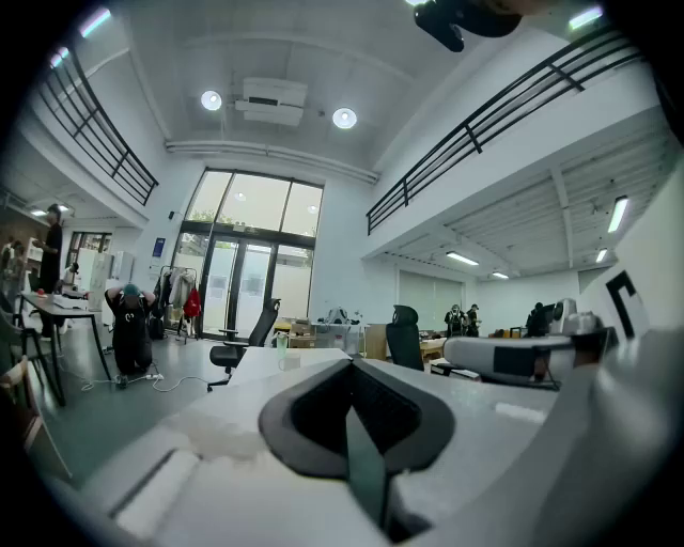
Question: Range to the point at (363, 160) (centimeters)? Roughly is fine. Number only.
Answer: 408

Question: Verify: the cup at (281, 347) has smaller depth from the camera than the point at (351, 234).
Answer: Yes

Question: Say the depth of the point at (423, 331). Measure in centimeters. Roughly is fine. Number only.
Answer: 433

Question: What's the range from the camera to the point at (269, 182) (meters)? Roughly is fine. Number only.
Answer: 3.86

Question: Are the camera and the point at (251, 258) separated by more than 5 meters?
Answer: No

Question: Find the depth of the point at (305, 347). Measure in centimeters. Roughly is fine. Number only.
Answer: 274

